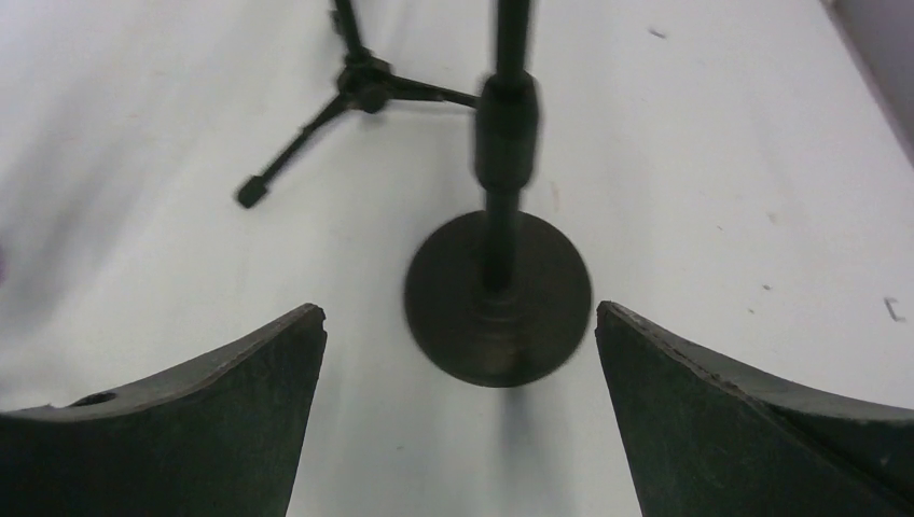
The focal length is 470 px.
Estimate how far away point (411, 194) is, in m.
0.32
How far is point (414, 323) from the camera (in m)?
0.26
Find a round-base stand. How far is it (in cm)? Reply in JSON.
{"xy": [496, 338], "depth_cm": 24.8}
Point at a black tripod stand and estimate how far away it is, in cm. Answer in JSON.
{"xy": [370, 86], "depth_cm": 32.1}
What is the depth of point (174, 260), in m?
0.30
